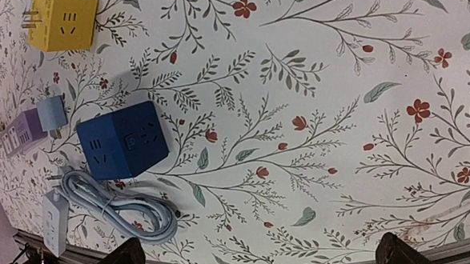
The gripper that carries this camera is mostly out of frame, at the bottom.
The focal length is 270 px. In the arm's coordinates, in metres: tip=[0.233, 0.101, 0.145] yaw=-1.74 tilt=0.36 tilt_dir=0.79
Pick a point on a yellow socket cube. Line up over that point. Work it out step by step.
Yellow socket cube: pixel (62, 18)
Spot straight below the gripper: (308, 141)
Error right in the picture ≈ -0.229 m
Error up in the picture ≈ 0.122 m
Picture right, in the arm's axes = (cos(yaw), sin(yaw)) = (cos(-1.74), sin(-1.74)) = (-0.168, -0.986)
Picture up, in the arm's axes = (-sin(yaw), cos(yaw)) = (0.986, -0.168)
Move = error right × picture right + error up × picture up = -0.229 × (-0.168, -0.986) + 0.122 × (0.986, -0.168) = (0.159, 0.205) m
Goal = tip + move = (0.233, 0.101) + (0.159, 0.205) = (0.392, 0.306) m
Distance to move = √(0.159² + 0.205²) = 0.259 m
Already lined up (within 0.02 m)? 0.259 ≥ 0.02, so no
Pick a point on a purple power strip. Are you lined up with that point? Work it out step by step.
Purple power strip: pixel (24, 132)
Spot straight below the gripper: (308, 141)
Error right in the picture ≈ -0.404 m
Error up in the picture ≈ -0.016 m (measured in the arm's xy plane; from this camera angle, the point appears above the landing spot)
Picture right, in the arm's axes = (cos(yaw), sin(yaw)) = (cos(-1.74), sin(-1.74)) = (-0.168, -0.986)
Picture up, in the arm's axes = (-sin(yaw), cos(yaw)) = (0.986, -0.168)
Move = error right × picture right + error up × picture up = -0.404 × (-0.168, -0.986) + (-0.016) × (0.986, -0.168) = (0.052, 0.401) m
Goal = tip + move = (0.233, 0.101) + (0.052, 0.401) = (0.285, 0.502) m
Distance to move = √(0.052² + 0.401²) = 0.404 m
Lined up (within 0.02 m)? 0.404 ≥ 0.02, so no
